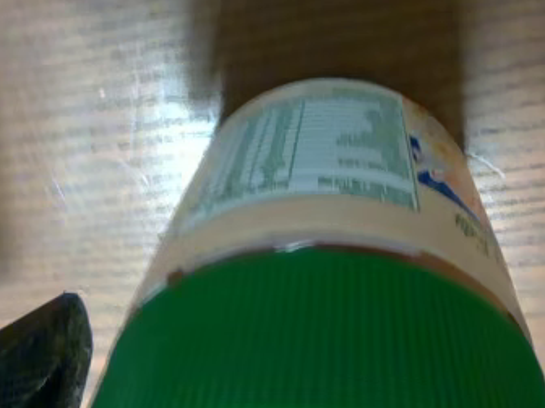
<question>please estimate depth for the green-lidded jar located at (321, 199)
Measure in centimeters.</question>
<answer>7.8 cm.</answer>
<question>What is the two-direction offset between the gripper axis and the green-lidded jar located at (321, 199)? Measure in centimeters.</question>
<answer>Right: 0.1 cm and up: 3.1 cm.</answer>
